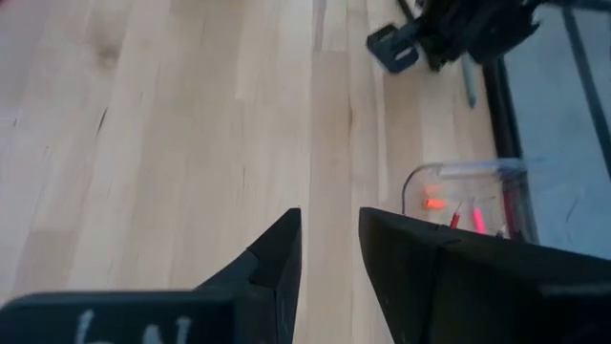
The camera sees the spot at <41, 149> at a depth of 33.7 cm.
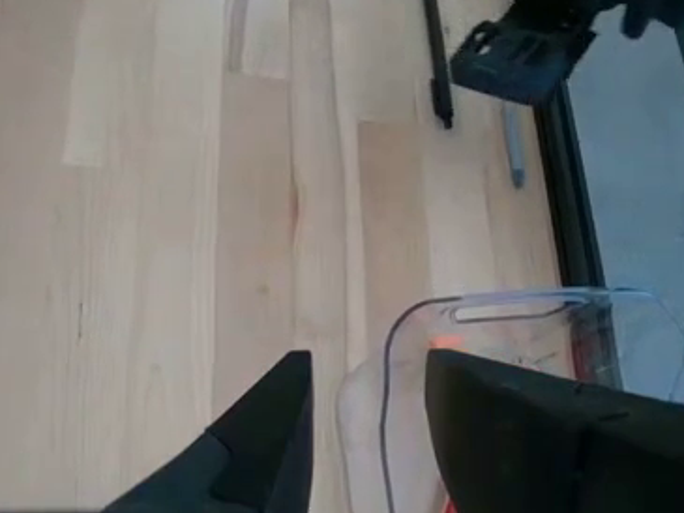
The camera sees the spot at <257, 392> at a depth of 8.6 cm.
